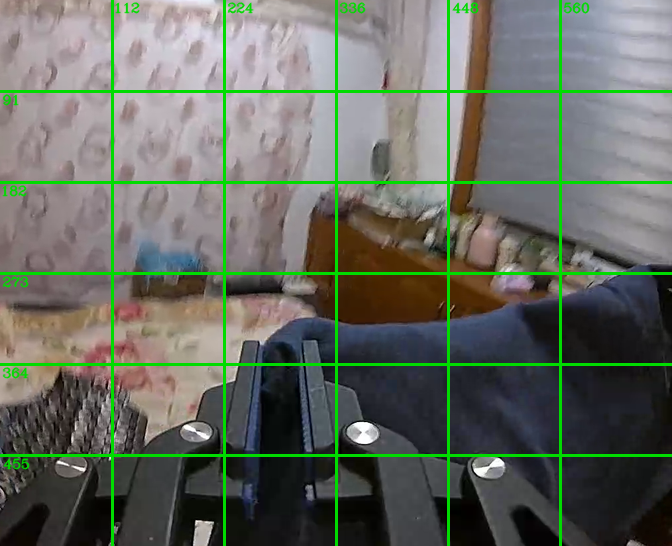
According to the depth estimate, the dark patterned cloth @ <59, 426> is 0.3m from the camera.
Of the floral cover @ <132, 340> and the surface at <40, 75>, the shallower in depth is the floral cover @ <132, 340>.
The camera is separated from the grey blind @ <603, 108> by 1.4m.
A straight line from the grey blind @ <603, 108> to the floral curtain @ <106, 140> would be 2.3m long.
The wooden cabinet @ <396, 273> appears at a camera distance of 1.9m.
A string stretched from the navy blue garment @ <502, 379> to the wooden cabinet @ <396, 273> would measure 1.7m.
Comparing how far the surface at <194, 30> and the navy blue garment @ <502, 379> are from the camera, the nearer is the navy blue garment @ <502, 379>.
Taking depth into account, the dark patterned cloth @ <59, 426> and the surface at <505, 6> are 2.4m apart.
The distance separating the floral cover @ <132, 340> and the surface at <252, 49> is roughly 1.6m.
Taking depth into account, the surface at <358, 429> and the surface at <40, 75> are 2.0m apart.
